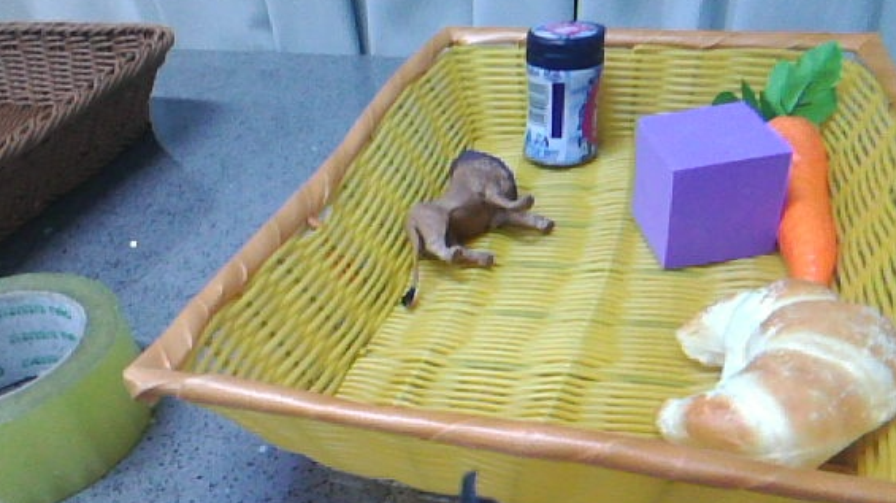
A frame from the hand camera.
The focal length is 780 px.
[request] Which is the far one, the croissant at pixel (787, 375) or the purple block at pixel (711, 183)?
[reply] purple block
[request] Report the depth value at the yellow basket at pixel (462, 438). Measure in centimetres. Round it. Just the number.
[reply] 24
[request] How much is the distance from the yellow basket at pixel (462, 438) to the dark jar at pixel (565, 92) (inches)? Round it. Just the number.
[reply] 12
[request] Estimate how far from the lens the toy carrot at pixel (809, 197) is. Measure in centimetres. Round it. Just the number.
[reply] 40
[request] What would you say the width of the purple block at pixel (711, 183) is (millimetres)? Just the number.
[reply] 81
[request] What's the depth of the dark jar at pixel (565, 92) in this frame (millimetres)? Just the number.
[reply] 470
